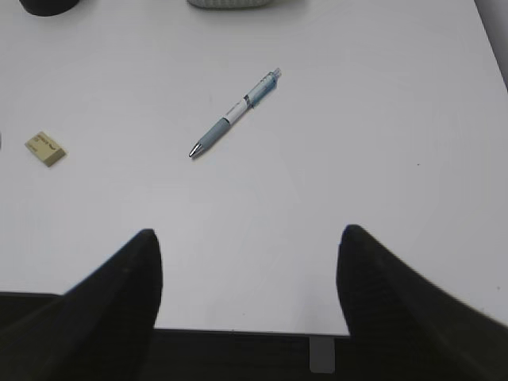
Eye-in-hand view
Based on this photo, what's the distance between the eraser seen at [41, 144] and the pen seen at [267, 85]? Tell me briefly.
Answer:
Around 23.2 cm, point to point.
Give an estimate of the overall length of the eraser seen at [41, 144]. Tell me briefly.
Answer:
Probably 3.3 cm.
will need to grip the eraser seen at [41, 144], how wide is it
Answer in a sentence.
Answer:
I'd estimate 2.1 cm.
Let me know the depth of the pen. Answer in a sentence.
Answer:
That's 41.6 cm.
